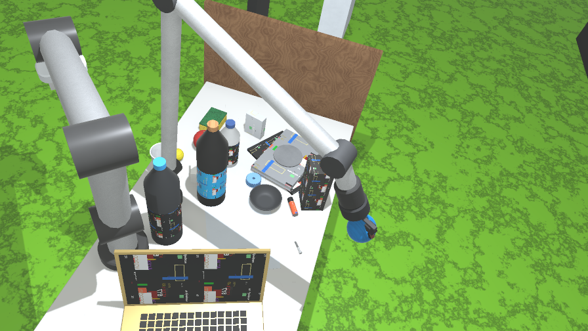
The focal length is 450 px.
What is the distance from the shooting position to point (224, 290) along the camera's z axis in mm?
1137

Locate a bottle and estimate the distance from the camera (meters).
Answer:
(211, 165), 1.236 meters

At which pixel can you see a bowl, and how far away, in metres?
(265, 197), 1.430 metres

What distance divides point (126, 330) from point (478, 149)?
2252mm

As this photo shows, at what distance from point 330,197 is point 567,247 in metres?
1.551

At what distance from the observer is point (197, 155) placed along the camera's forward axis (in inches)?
48.77

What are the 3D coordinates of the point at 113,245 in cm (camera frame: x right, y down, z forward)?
(-46.3, 20.5, 115.2)

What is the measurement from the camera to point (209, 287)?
1.122 m

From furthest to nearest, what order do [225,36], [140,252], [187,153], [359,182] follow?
[187,153] → [140,252] → [359,182] → [225,36]

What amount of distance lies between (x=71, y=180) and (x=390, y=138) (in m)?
1.709

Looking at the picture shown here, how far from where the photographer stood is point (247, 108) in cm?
169.9

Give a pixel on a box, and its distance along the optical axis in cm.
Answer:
(314, 185), 133.0 cm

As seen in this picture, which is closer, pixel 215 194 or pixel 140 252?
pixel 140 252

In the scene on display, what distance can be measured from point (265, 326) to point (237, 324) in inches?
2.87

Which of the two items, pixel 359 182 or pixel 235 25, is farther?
pixel 235 25

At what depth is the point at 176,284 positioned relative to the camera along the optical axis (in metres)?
1.097

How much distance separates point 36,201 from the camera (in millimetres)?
2000

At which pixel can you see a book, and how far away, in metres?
(278,171), 1.480 metres

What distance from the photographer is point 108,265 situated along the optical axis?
118.4 cm

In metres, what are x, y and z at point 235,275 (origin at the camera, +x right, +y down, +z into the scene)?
(-0.144, 0.270, 1.101)

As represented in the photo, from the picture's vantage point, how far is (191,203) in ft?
4.522
